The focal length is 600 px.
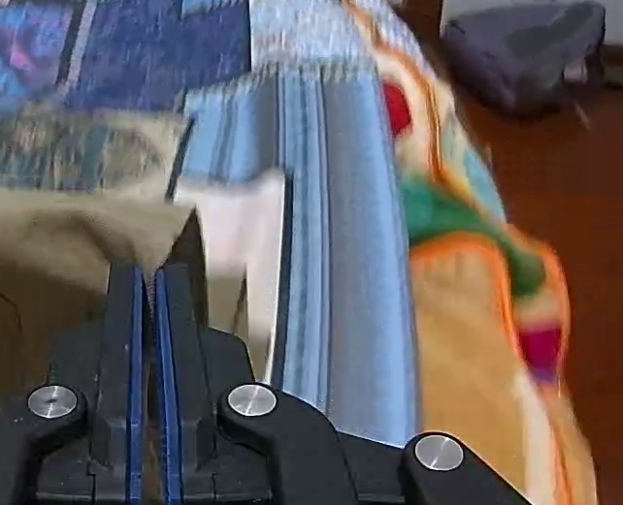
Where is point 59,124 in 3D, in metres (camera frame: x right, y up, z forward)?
(-0.206, 0.104, 0.454)

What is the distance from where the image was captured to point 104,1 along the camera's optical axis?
65.7 centimetres

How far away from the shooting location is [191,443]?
0.260 feet

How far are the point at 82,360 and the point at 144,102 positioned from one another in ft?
1.639

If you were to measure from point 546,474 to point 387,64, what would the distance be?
1.250 feet

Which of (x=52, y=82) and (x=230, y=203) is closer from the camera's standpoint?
(x=230, y=203)

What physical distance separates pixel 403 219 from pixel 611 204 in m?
1.137

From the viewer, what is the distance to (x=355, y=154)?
1.524ft

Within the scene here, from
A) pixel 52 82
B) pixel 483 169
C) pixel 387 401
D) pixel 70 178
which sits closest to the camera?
pixel 387 401

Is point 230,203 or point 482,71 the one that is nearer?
point 230,203

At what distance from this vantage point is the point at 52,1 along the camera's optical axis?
0.638 m

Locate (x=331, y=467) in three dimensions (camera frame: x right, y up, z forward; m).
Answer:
(0.004, -0.027, 0.074)

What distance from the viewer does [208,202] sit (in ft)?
1.447

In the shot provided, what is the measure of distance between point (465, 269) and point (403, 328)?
64mm

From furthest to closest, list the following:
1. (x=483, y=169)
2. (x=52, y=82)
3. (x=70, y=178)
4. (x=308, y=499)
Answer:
(x=52, y=82)
(x=483, y=169)
(x=70, y=178)
(x=308, y=499)

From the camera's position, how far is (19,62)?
1.917ft

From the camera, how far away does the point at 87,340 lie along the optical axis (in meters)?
0.094

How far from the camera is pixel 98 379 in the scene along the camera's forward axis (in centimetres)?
8.6

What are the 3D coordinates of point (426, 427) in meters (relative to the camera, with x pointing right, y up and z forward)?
(0.070, -0.101, 0.331)

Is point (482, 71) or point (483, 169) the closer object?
point (483, 169)

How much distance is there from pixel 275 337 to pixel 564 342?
0.208 m

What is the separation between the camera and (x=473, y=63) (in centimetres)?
144.8

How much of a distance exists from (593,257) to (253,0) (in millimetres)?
973
